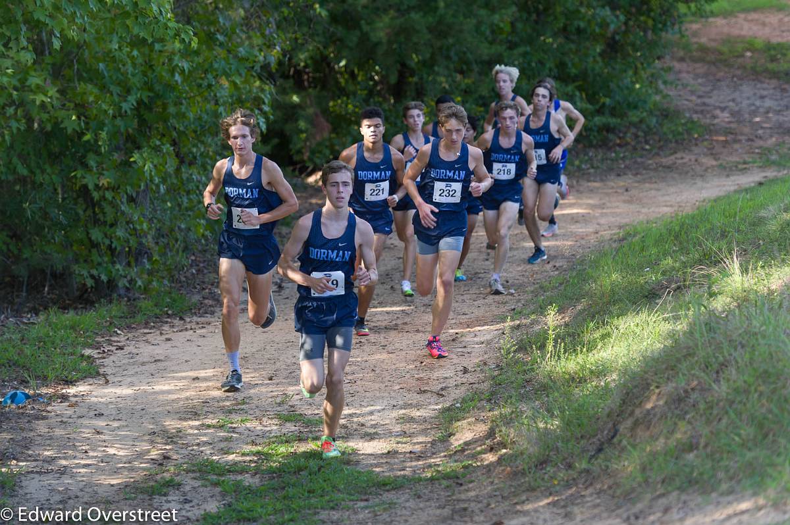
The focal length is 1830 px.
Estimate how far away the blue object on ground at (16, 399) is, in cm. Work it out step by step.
Edge pixels: (3, 399), (31, 398)
Physical size ≈ 21.9 cm
Size in the image = √((31 - 3)² + (399 - 398)²) = 28 px
Distance = focal length · physical size / size in the image = 1830 · 21.9 / 28 = 1431.3 cm
